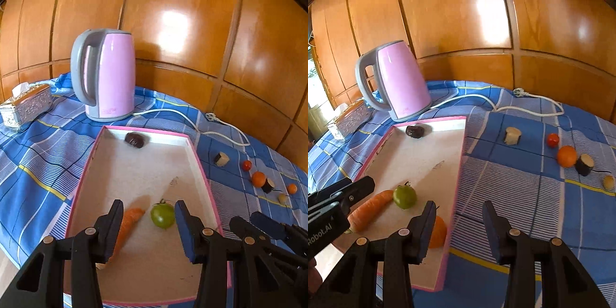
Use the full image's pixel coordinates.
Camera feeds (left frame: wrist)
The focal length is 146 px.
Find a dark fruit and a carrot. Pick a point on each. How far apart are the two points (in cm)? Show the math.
Dark fruit: pixel (136, 140), depth ≈ 27.9 cm
Carrot: pixel (127, 226), depth ≈ 15.8 cm
Gap in the image plane ≈ 12.0 cm
Depth gap = 27.9 - 15.8 = 12.1 cm
Total distance = sqrt(gap in the image plane^2 + depth gap^2) = sqrt(12.0^2 + 12.1^2) = 17.0 cm
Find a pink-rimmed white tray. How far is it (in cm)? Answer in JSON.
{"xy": [197, 165], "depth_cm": 25.0}
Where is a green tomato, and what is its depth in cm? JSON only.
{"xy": [163, 215], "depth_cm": 16.7}
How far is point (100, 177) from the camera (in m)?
0.224
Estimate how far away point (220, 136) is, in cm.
36.8
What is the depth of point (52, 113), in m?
0.377
